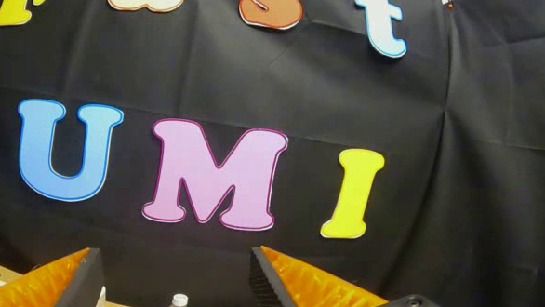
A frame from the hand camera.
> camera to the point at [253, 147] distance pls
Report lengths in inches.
30.5 in
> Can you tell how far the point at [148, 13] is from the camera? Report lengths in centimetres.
69.4 cm
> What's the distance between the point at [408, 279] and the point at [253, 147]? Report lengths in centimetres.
75.2 cm
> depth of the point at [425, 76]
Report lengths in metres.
0.885 m
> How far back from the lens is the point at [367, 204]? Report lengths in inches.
34.3 in
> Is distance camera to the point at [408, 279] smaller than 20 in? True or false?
false
